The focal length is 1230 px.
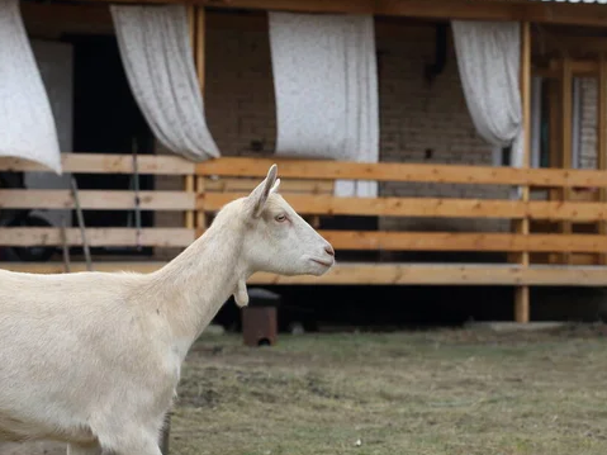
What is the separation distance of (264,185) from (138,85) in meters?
8.07

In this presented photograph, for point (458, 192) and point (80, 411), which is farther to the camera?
point (458, 192)

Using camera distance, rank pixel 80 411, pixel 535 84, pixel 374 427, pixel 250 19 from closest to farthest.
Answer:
pixel 80 411
pixel 374 427
pixel 250 19
pixel 535 84

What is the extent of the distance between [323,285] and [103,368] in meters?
10.2

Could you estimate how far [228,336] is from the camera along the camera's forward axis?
13377 mm

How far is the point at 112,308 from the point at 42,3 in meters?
9.68

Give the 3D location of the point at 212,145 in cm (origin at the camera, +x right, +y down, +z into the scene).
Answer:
(-100, -90, 1349)

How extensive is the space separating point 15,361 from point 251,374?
5.32 m

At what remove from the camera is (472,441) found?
25.7ft

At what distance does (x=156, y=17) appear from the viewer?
525 inches

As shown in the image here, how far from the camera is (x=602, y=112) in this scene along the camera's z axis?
16.9 metres

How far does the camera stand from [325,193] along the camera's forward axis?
14201mm

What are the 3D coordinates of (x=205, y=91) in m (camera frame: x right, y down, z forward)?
(-1.28, -1.77, 16.11)

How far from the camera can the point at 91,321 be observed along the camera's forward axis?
520 cm

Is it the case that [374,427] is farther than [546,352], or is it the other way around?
[546,352]

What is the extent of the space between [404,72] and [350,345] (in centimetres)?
572

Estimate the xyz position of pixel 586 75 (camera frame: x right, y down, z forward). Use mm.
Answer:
(3994, -2150, 17523)

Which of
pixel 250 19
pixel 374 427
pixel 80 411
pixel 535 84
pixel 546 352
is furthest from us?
pixel 535 84

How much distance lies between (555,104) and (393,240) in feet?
16.8

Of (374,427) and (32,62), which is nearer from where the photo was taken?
(374,427)

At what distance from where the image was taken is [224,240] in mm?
5616

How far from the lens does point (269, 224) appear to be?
575 cm

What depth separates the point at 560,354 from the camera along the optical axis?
12312 millimetres
